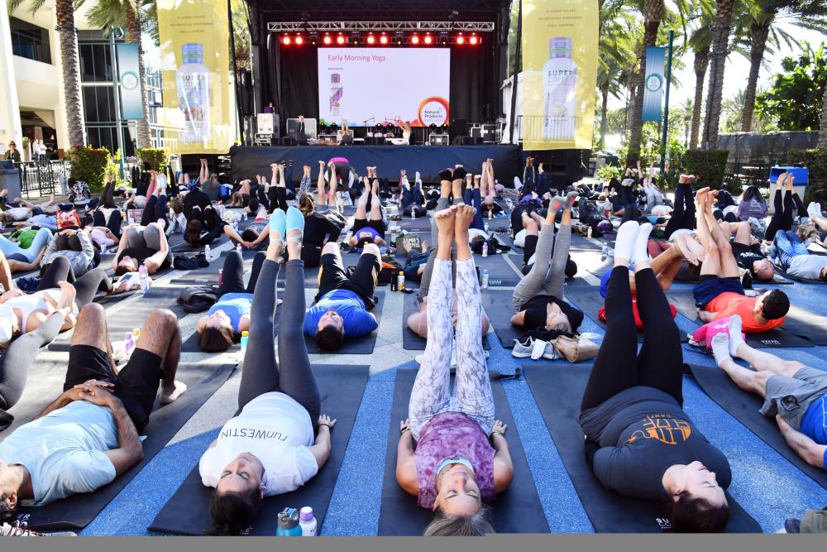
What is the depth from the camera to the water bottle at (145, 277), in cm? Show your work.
Edges: (143, 265), (145, 293)
True span parallel to the image plane ≈ 30.6 cm
Span in the image = √((145 − 143)² + (293 − 265)²) = 28 px
Focal length ≈ 580 px
Distance from the camera = focal length × true span / span in the image = 580 × 30.6 / 28 = 633.9 cm
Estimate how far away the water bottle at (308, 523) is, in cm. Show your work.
Edges: (307, 506), (308, 536)
True span parallel to the image plane ≈ 12.1 cm
Span in the image = √((308 − 307)² + (536 − 506)²) = 30 px
Distance from the camera = focal length × true span / span in the image = 580 × 12.1 / 30 = 233.9 cm
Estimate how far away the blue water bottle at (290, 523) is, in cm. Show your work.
Edges: (288, 507), (288, 536)
True span parallel to the image plane ≈ 11.5 cm
Span in the image = 536 − 507 = 29 px
Distance from the camera = focal length × true span / span in the image = 580 × 11.5 / 29 = 230.0 cm
